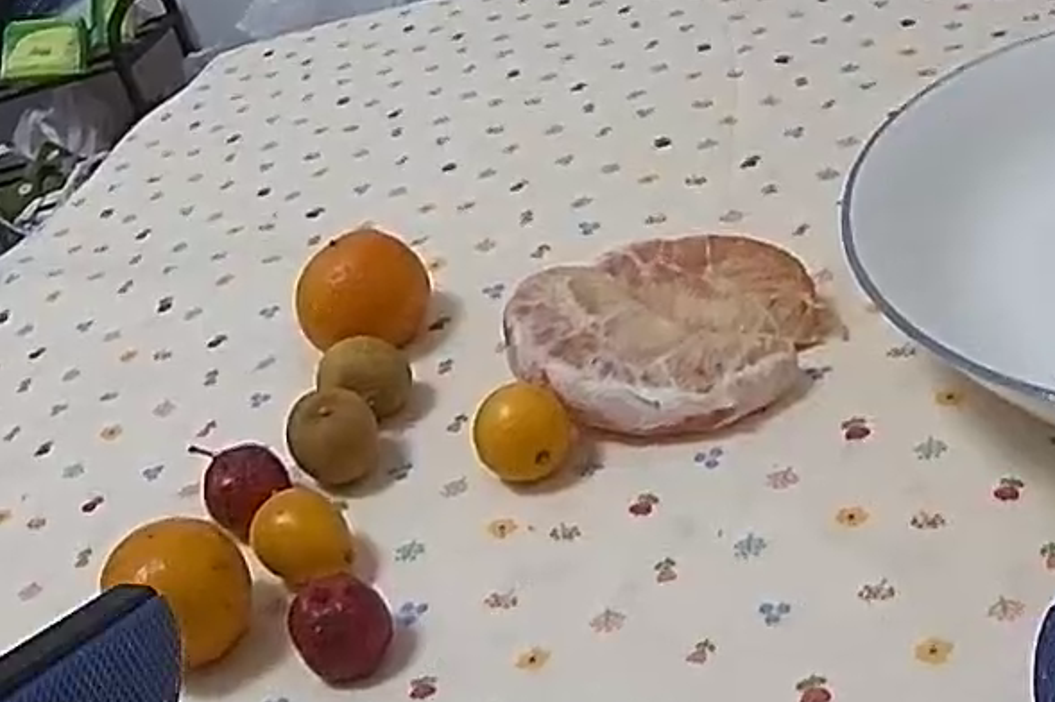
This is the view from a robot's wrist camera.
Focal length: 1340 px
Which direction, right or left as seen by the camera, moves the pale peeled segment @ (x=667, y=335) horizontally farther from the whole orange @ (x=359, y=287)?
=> right
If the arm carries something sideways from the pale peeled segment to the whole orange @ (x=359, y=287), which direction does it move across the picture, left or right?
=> left
